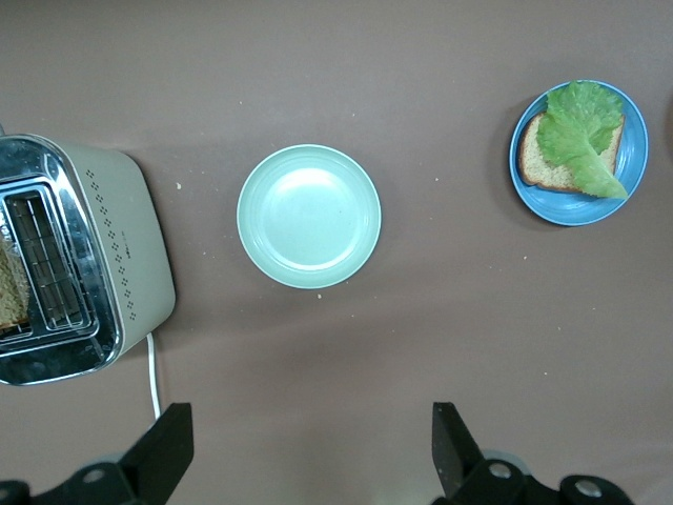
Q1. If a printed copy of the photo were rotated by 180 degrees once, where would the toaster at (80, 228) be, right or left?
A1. right

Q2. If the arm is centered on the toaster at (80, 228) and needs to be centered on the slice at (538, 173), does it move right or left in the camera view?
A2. right

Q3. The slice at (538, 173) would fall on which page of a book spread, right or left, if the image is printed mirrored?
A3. left

